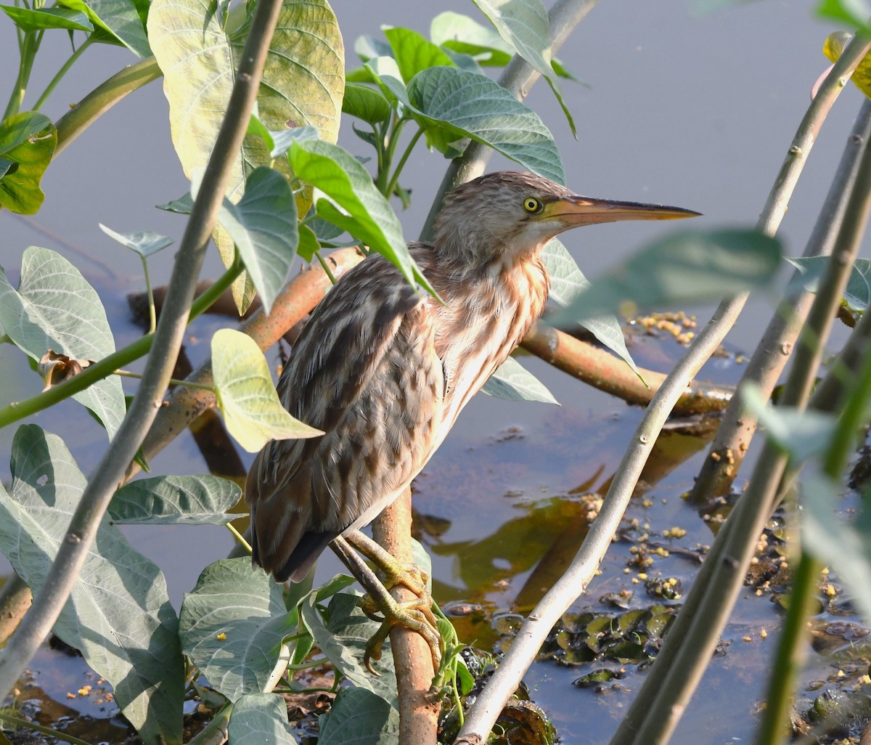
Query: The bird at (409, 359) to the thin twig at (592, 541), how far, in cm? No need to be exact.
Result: 11
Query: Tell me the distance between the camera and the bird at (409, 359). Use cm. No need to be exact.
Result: 61
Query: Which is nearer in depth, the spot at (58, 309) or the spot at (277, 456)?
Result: spot at (58, 309)
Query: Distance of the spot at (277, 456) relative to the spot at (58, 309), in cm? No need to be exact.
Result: 12
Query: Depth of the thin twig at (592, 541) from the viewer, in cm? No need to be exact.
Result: 58
